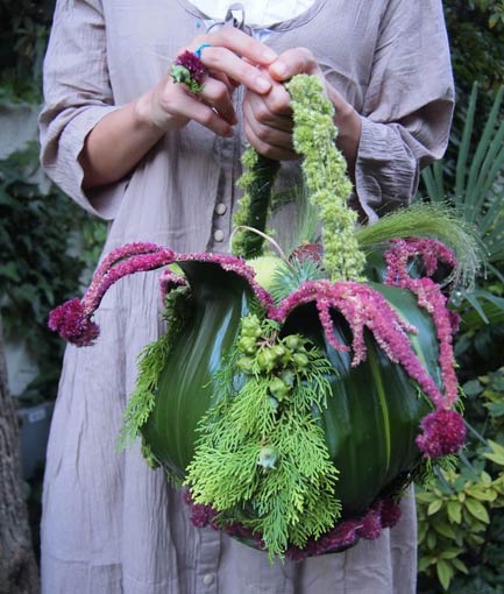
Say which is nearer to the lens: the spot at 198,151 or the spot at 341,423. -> The spot at 341,423
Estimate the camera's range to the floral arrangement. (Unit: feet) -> Roughly 3.5 feet
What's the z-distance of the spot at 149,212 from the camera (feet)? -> Roughly 4.7 feet
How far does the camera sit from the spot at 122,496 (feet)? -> Roughly 4.9 feet
